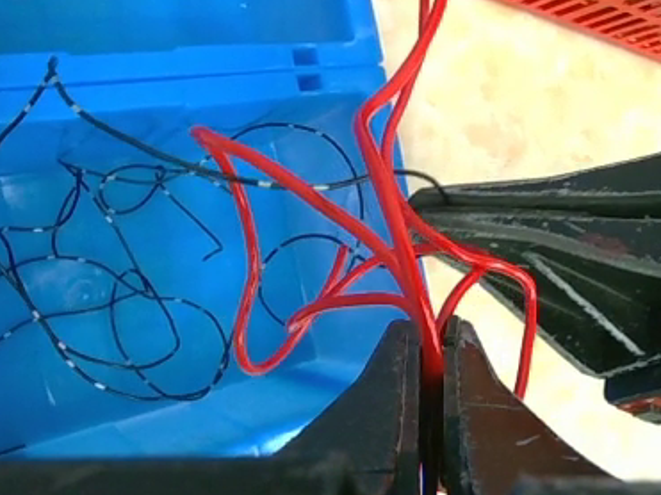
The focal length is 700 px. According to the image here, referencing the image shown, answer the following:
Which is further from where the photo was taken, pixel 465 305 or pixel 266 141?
pixel 465 305

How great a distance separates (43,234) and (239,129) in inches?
4.15

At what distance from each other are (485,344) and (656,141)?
23.7cm

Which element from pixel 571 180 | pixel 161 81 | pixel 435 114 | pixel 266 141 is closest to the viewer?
pixel 571 180

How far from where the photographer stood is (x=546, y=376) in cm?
47.6

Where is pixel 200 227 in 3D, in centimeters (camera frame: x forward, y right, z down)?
(37.9, -6.7, -1.1)

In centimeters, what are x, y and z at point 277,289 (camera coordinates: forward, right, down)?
(39.3, -2.8, 2.3)

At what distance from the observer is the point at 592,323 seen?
0.676 feet

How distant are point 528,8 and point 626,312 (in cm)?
34.1

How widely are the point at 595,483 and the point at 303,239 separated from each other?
359 mm

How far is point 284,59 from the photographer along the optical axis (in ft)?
0.94

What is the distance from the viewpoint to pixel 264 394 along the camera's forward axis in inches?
13.80

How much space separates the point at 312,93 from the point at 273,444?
14.5cm

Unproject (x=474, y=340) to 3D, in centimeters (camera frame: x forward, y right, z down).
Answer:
(12.6, 2.7, 1.7)

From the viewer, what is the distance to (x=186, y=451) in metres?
0.29

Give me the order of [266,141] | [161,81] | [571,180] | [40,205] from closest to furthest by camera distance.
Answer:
1. [571,180]
2. [161,81]
3. [40,205]
4. [266,141]

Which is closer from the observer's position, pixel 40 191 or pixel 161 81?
pixel 161 81

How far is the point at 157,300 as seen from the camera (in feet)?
1.21

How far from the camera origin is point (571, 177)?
0.609 feet

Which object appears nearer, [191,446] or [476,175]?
[191,446]

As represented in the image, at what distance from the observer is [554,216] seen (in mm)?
182

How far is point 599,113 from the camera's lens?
0.51 meters

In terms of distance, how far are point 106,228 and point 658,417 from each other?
27.0cm
